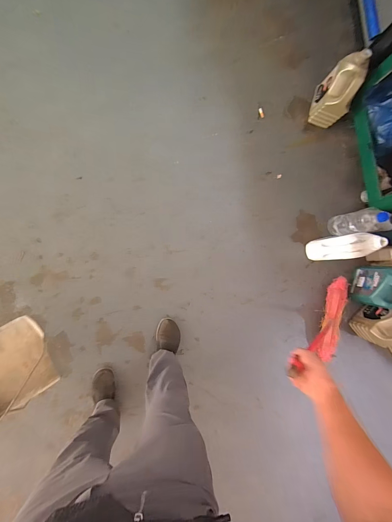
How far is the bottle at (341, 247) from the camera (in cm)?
117.1
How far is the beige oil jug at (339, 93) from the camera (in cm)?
119.1
